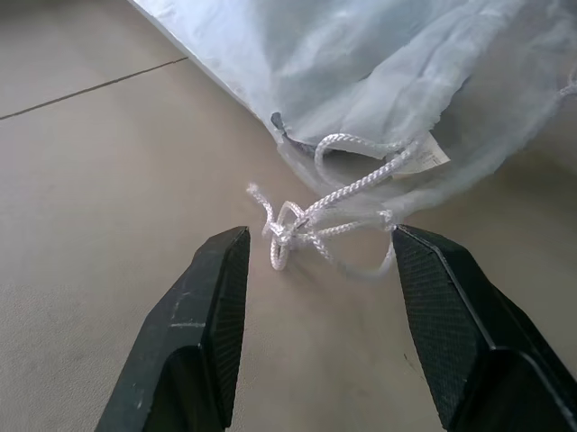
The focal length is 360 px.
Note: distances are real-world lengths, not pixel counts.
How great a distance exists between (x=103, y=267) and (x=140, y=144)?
6.7 centimetres

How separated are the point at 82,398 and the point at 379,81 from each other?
12.9cm

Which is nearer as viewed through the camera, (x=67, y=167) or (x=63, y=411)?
(x=63, y=411)

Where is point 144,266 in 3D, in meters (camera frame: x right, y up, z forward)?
(-0.052, -0.018, 0.132)

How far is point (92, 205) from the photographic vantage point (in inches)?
5.73

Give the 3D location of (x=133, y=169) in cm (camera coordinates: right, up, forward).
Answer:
(-6.8, 2.2, 16.0)

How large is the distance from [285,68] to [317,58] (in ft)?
0.042

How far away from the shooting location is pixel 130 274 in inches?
5.08

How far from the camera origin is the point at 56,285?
0.402 ft

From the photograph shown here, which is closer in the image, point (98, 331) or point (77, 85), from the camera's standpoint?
point (98, 331)

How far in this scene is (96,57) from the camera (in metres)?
0.211

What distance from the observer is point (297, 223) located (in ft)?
0.446

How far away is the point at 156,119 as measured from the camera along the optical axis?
0.603 ft

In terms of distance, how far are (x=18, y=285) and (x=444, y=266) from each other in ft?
0.433

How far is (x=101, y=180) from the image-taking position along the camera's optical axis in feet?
0.506

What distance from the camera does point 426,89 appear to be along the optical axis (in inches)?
4.10
